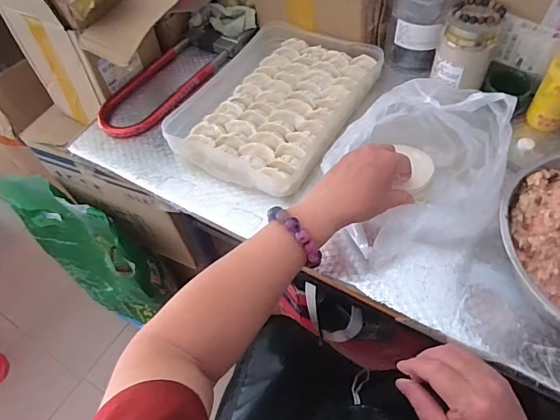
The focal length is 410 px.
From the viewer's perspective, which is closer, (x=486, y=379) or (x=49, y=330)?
(x=486, y=379)

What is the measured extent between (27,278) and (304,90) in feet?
3.619

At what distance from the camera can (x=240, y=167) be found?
54.2 centimetres

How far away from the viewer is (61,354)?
1.281 meters

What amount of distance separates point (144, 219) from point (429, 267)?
571mm

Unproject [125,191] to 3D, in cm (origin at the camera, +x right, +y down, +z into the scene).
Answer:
(-29.1, -3.4, 77.7)

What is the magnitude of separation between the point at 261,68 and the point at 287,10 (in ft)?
0.412

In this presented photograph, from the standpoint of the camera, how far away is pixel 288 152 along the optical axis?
1.824 ft

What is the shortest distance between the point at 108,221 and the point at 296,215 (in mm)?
527

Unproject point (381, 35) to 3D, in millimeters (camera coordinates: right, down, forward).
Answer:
(166, -286, 677)

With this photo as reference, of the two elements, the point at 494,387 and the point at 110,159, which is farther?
the point at 110,159

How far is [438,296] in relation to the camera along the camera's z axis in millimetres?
443

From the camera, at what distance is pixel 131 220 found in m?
0.838

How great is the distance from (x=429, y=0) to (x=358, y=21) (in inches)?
4.25

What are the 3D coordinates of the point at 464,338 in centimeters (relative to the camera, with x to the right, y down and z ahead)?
(18.6, 12.9, 41.7)

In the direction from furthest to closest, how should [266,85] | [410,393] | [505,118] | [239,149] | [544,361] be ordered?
[266,85] > [239,149] > [505,118] > [544,361] > [410,393]

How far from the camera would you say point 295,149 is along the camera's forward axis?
55.4cm

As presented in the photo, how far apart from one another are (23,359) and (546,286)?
1.328m

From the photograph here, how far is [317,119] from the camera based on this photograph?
575 mm

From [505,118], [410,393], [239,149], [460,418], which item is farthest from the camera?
[239,149]

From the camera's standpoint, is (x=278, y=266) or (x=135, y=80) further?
(x=135, y=80)

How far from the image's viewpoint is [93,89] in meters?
0.675

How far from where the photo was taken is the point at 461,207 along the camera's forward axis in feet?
1.507
